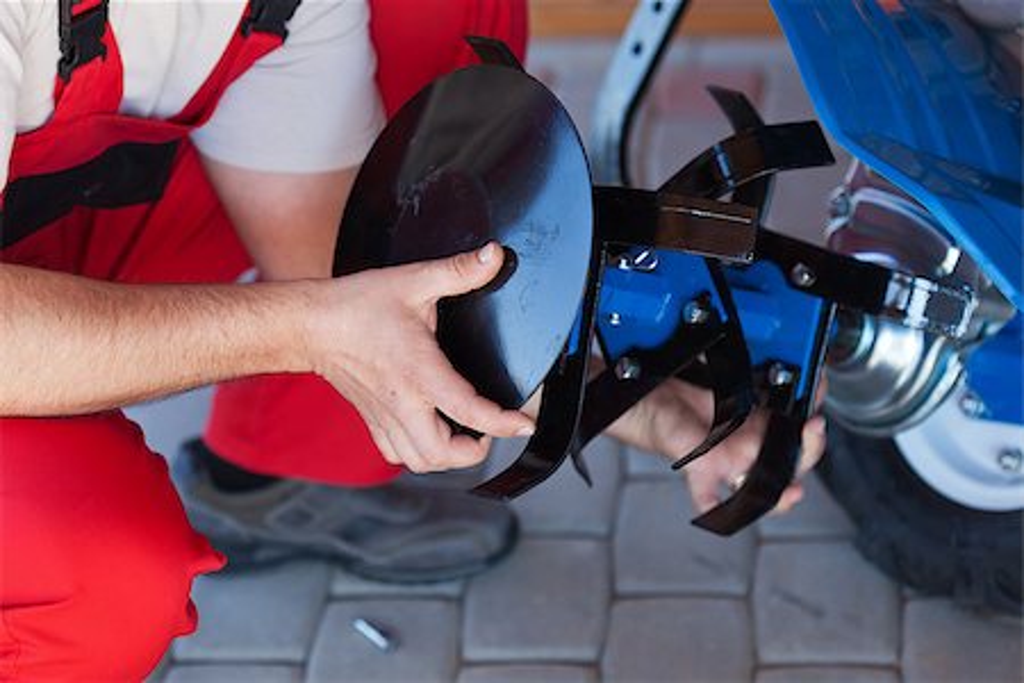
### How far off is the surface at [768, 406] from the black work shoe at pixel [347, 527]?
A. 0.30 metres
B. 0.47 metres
B

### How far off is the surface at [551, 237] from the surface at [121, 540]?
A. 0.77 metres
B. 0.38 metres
B

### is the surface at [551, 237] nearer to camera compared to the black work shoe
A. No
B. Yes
B

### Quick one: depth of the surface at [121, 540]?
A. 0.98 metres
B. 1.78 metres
B

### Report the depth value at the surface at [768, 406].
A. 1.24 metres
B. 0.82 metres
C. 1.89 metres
C

